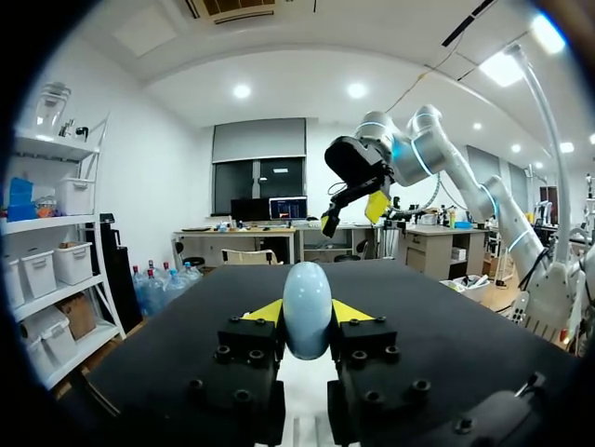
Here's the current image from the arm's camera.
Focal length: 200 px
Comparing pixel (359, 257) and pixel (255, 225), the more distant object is pixel (255, 225).
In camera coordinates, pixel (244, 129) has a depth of 2.91 meters.
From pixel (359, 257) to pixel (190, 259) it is 2.07 meters.
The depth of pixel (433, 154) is 0.34 meters.
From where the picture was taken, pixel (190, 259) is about 2.16 meters away.
